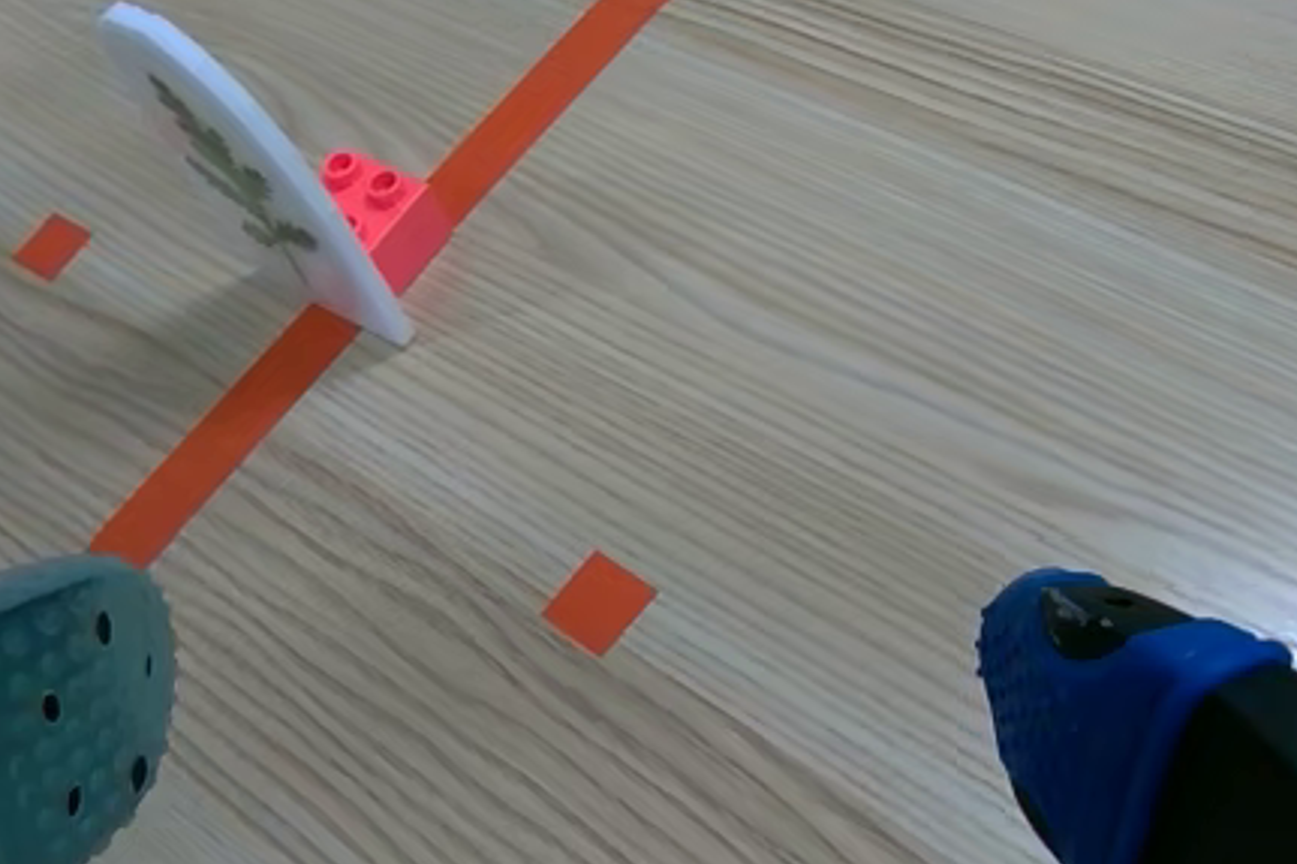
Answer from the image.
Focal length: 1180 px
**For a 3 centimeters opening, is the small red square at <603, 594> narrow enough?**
Yes.

